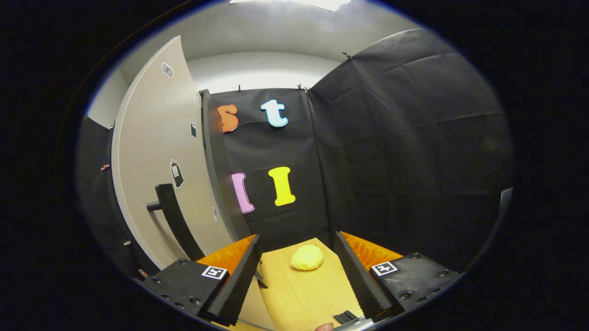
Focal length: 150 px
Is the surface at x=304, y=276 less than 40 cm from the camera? nope
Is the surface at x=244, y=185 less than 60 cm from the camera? nope
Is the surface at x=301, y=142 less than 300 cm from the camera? yep
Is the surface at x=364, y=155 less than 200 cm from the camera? yep
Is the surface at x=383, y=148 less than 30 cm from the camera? nope
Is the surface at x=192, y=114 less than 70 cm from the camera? yep
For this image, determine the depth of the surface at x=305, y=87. 135.2 cm
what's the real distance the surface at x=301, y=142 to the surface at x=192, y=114 98.0 cm
